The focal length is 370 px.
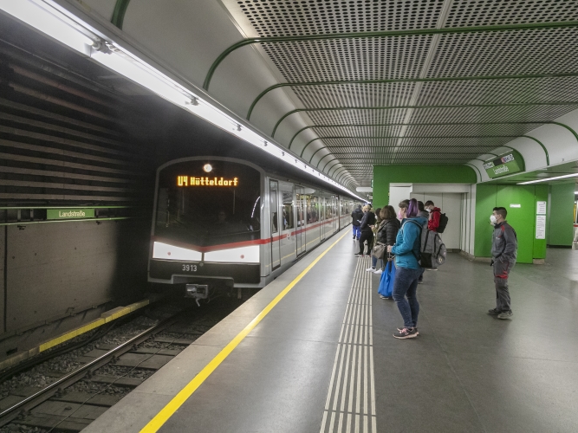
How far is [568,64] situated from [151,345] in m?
6.40

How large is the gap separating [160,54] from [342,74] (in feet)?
6.28

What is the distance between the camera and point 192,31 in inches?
122

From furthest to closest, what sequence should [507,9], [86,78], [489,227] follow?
[489,227] → [86,78] → [507,9]

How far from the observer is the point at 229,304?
26.7 ft

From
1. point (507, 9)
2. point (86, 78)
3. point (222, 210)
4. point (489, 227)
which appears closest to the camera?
point (507, 9)

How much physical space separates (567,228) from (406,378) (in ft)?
47.8

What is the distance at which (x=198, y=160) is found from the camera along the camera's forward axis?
647 centimetres

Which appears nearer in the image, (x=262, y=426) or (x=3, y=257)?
(x=262, y=426)

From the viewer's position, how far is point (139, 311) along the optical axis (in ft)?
25.1

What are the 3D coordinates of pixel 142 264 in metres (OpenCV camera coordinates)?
(-3.14, 1.03, 8.08)

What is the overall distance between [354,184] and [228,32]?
21619 millimetres

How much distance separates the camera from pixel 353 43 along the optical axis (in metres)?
3.24

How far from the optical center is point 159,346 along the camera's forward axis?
19.2ft

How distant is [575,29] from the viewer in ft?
9.20

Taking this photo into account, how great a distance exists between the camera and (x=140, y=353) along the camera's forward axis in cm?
559

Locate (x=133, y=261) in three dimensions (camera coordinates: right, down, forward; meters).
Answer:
(-3.20, 0.93, 7.73)

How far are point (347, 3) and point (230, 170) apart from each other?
4133 millimetres

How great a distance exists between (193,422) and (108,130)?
202 inches

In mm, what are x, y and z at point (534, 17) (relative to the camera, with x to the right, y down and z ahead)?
(1805, -1463, 2690)

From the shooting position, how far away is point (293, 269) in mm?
8375

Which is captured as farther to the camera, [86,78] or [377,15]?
[86,78]

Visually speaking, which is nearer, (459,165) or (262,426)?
(262,426)
